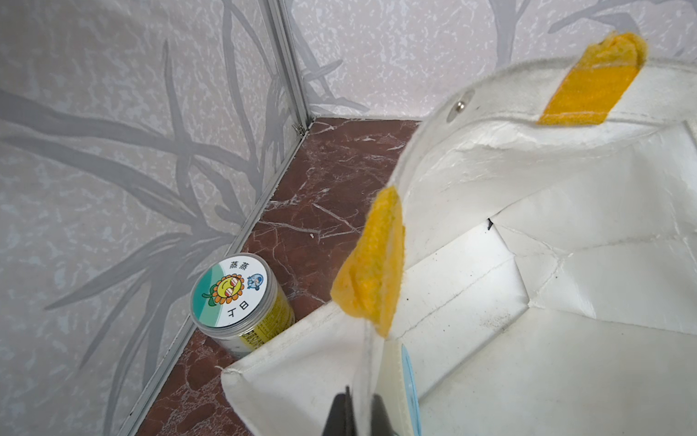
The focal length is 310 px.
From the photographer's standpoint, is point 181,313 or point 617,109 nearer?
point 617,109

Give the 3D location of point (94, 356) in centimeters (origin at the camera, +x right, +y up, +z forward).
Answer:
(-27.4, -14.0, 33.6)

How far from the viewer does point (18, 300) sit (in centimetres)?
27.7

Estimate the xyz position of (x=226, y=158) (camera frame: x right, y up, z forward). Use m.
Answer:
(-0.193, 0.087, 0.506)

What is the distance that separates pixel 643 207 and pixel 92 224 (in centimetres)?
48.1

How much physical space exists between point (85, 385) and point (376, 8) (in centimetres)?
62.1

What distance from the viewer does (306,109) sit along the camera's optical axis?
2.229 ft

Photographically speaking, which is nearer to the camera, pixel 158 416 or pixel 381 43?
pixel 158 416

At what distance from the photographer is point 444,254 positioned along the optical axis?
33.1 centimetres

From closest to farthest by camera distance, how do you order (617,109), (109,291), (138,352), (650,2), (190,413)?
(617,109), (190,413), (109,291), (138,352), (650,2)

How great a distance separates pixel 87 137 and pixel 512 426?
18.54 inches

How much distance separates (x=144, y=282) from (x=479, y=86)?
424mm

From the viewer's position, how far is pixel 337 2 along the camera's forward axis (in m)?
0.540

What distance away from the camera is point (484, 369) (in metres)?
0.291

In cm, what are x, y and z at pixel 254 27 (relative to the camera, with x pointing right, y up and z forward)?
(-15.6, 29.7, 54.1)

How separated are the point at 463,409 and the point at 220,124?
18.67 inches

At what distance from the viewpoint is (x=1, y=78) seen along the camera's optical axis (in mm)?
262

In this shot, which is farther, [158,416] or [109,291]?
[109,291]

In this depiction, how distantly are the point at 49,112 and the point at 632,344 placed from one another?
544 mm

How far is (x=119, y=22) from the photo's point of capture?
1.124 feet

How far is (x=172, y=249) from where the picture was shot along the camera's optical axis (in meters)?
0.422

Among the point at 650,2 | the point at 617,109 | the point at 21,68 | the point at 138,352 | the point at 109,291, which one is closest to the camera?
the point at 617,109

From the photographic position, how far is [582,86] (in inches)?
4.66
